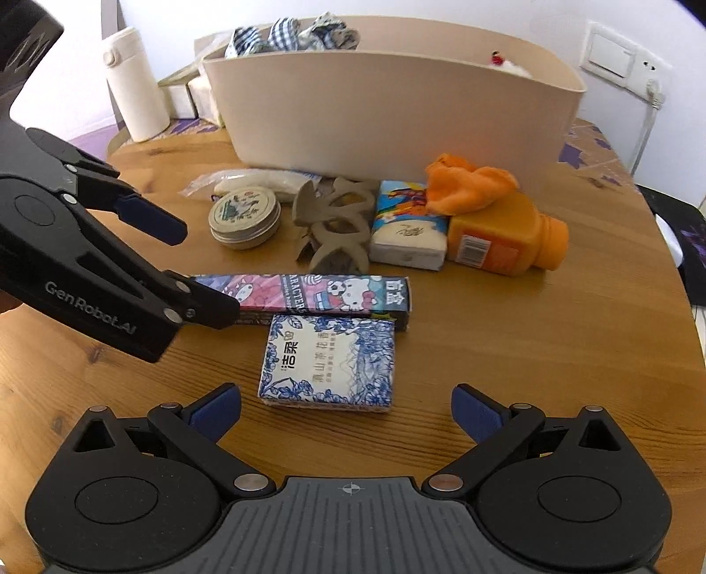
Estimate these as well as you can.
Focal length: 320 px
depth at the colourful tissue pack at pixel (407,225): 19.5 cm
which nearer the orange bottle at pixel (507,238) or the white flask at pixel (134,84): the orange bottle
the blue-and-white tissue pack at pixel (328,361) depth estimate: 15.1 cm
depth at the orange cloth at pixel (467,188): 17.0 cm
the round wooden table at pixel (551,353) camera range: 16.7 cm
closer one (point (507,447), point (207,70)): point (507,447)
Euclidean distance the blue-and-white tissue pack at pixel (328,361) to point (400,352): 4.4 cm
